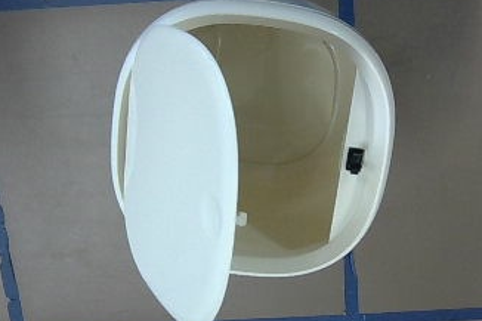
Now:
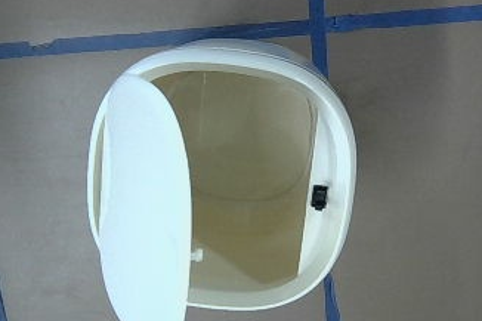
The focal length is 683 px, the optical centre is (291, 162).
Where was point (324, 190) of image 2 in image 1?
[360, 152]
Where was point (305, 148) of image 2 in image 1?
[330, 109]
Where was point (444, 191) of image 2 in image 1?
[470, 156]
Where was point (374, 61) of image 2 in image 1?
[403, 19]
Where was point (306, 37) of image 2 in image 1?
out of view
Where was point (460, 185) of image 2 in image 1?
out of view
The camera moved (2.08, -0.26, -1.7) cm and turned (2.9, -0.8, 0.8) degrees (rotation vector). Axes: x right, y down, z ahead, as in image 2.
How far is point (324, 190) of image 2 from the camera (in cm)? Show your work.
Match in image 1: (360, 152)
Lens distortion: small
Without the rotation = (360, 152) rotated by (-2.9, 0.8, -0.8) degrees = (370, 186)
Disparity in x = 370 - 324 = 46 px
Pixels from centre = 370 - 291 = 79 px
Depth = (focal length × move right - pixels from centre × move ahead) / disparity = (683 × 2.08 - 79 × (-1.7)) / 46 = (1420.64 - (-134.3)) / 46 = 1554.94 / 46 = 33.8 cm
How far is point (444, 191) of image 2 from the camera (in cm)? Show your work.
Match in image 1: (470, 156)
Lens distortion: small
Without the rotation = (470, 156) rotated by (-2.9, 0.8, -0.8) degrees = (481, 188)
Disparity in x = 481 - 444 = 37 px
Pixels from centre = 481 - 291 = 190 px
Depth = (focal length × move right - pixels from centre × move ahead) / disparity = (683 × 2.08 - 190 × (-1.7)) / 37 = (1420.64 - (-323)) / 37 = 1743.64 / 37 = 47.1 cm
